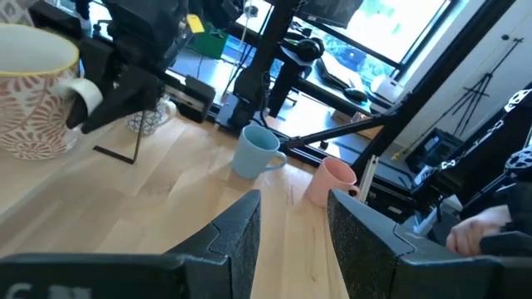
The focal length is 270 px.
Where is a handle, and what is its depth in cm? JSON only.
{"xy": [272, 167], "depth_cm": 62.4}
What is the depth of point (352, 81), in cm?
133.7
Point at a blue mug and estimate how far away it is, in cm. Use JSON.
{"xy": [258, 149], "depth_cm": 56.1}
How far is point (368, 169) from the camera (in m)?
0.737
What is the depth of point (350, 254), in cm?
8.3
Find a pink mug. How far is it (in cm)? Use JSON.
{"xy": [342, 181], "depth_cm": 65.2}
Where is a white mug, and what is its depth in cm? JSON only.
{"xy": [41, 82], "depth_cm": 21.2}
